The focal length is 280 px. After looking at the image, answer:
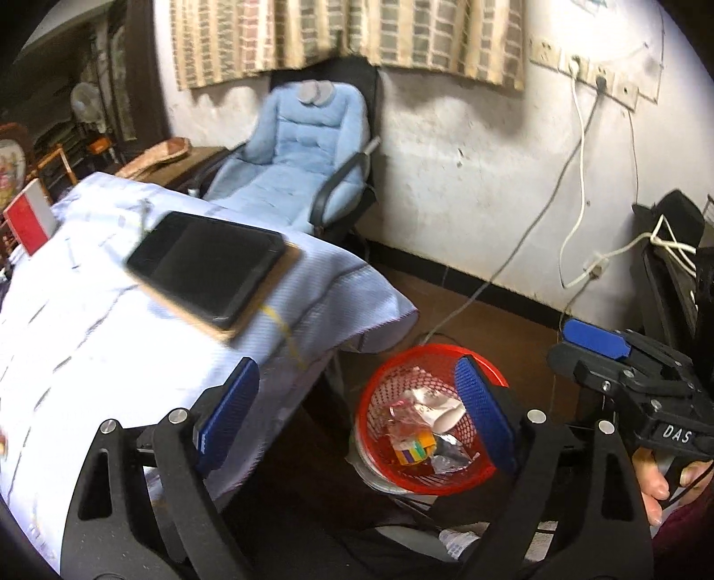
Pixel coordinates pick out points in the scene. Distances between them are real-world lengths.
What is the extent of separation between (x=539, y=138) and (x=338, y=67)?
656 millimetres

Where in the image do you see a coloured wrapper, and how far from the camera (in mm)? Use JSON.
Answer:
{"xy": [417, 449], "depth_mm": 346}

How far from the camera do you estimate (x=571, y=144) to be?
0.537 metres

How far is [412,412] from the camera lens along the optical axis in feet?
1.197

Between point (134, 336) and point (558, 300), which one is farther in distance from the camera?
point (558, 300)

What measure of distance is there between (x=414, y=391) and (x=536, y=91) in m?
0.818

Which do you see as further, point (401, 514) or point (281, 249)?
point (401, 514)

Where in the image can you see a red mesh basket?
(393, 370)

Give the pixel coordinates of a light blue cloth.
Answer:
[111,321]

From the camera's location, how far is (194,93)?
40.29 inches

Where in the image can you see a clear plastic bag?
(404, 420)

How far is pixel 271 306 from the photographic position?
17.1cm

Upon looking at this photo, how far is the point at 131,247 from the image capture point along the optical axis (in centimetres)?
22.8

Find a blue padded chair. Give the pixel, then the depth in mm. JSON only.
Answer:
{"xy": [308, 147], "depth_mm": 869}

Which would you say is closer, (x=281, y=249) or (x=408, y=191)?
(x=281, y=249)

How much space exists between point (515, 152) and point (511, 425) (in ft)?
2.816

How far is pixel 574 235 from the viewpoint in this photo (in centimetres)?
71.3

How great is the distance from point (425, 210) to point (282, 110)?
25.01 inches

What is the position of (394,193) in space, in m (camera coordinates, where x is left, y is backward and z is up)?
(-0.135, -0.985, 0.345)

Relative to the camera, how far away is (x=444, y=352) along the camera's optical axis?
1.216ft

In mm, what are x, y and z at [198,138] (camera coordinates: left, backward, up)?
(936, -1246, 864)

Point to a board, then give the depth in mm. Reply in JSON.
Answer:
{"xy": [205, 263], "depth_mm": 172}

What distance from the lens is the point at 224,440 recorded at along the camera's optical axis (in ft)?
0.238
